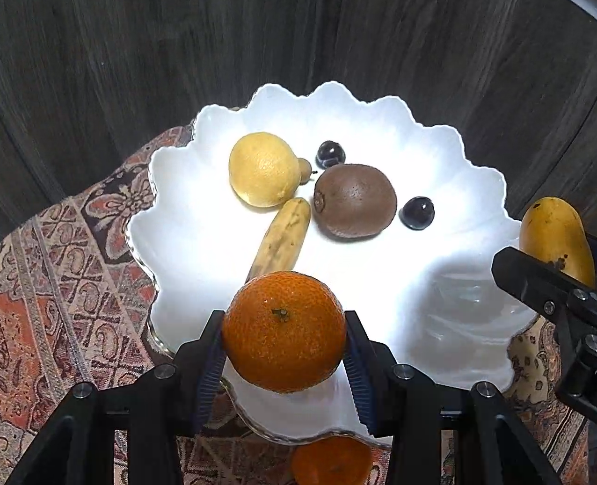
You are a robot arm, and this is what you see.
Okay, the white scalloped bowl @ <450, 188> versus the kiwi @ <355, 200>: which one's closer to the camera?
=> kiwi
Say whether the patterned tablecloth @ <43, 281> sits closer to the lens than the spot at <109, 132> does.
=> Yes.
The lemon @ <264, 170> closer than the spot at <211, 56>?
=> Yes.
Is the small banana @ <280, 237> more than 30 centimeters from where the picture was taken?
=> No.
